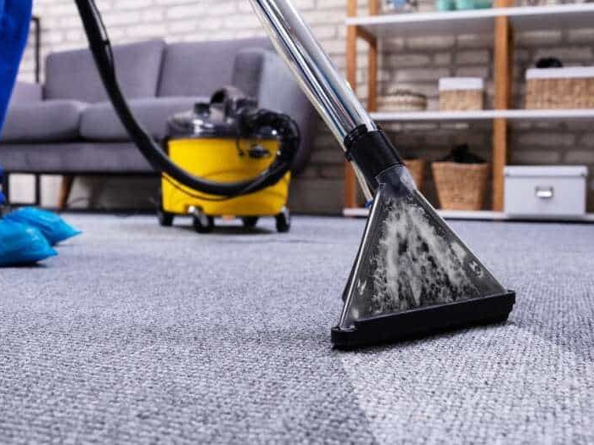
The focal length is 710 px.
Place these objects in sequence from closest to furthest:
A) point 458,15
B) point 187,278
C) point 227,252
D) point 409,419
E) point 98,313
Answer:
point 409,419 → point 98,313 → point 187,278 → point 227,252 → point 458,15

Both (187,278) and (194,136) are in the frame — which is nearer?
(187,278)

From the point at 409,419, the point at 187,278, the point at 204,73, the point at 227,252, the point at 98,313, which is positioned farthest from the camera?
the point at 204,73

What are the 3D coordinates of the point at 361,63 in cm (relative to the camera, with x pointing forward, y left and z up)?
(337, -31, 76)

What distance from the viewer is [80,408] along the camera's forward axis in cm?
42

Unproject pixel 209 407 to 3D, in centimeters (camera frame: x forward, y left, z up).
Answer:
(43, 5, -11)

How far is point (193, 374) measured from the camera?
502 mm

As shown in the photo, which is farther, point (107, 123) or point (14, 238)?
point (107, 123)

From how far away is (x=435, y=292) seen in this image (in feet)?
2.06

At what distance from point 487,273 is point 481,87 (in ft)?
7.51

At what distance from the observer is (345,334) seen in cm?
56

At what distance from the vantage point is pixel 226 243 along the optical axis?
5.32 feet

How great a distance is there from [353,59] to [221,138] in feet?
4.03

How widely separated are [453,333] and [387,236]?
110 mm

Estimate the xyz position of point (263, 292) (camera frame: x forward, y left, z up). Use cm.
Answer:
(90, 4, -9)

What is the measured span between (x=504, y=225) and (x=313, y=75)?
1861 mm

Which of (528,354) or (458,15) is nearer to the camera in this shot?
(528,354)

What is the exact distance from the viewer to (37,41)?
384cm

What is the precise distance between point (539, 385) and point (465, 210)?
2319mm

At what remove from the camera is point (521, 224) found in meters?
2.56

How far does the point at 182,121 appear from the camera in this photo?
2.01 meters

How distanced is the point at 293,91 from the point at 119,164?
0.78m

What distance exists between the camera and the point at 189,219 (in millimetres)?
2733
